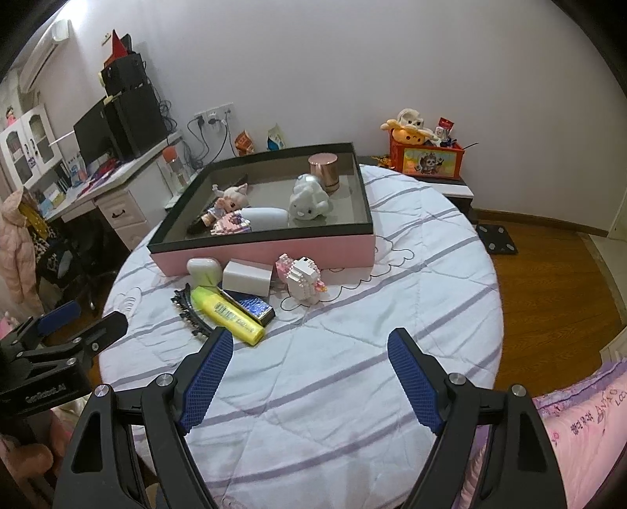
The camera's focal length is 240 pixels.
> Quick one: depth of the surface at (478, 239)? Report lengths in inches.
~10.6 in
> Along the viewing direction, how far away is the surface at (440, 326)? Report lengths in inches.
~7.9 in
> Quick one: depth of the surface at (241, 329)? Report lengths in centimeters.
~22.2 cm
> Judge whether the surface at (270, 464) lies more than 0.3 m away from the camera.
no
